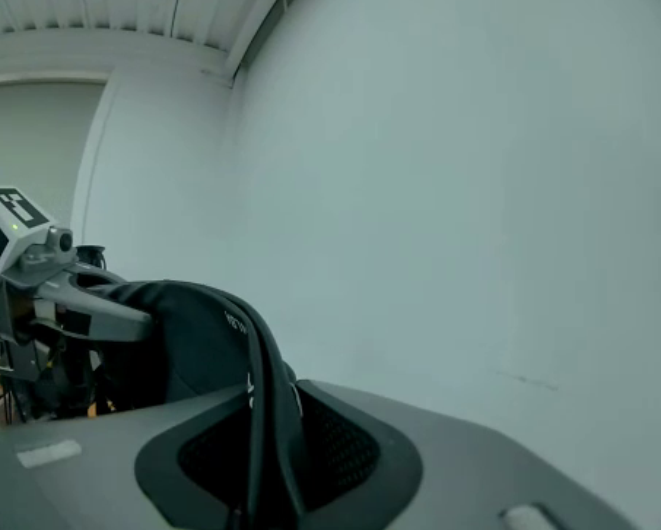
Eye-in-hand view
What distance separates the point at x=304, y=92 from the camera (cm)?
65.5 centimetres
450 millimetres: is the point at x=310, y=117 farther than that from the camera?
yes
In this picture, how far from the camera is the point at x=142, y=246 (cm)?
110.7 centimetres
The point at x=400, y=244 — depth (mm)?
368 millimetres
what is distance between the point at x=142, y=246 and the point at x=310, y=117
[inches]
50.6 inches
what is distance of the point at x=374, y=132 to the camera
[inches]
16.7 inches
